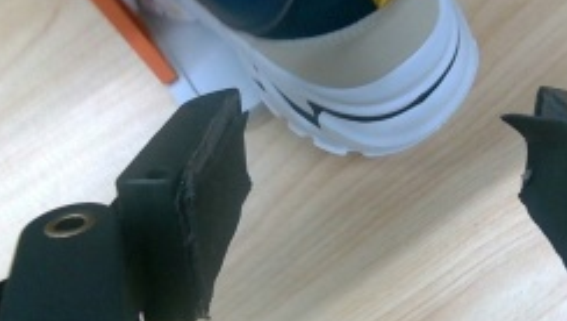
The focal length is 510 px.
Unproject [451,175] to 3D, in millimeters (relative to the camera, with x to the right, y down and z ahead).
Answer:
(73, 7, 210)

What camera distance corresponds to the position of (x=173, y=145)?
9.0 cm

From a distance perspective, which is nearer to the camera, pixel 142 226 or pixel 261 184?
pixel 142 226

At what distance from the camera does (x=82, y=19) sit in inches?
10.33

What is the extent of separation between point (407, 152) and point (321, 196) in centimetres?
4.2

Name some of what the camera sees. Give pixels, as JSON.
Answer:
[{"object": "shoe", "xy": [349, 15]}]

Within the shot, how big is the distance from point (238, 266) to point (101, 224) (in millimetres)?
149

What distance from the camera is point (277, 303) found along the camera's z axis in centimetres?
21.5

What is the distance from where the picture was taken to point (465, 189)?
20.7 centimetres

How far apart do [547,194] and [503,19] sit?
0.479 ft

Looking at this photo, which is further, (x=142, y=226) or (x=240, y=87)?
(x=240, y=87)

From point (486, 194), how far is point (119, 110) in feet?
0.564

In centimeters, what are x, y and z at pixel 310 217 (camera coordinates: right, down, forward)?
(1.2, 2.4, 22.0)

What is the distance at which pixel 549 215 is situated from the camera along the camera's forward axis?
0.098 metres

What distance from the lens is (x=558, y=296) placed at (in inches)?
7.53

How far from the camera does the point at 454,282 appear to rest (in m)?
0.201

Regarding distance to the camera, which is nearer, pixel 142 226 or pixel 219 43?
pixel 142 226

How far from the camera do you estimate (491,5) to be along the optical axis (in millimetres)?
220
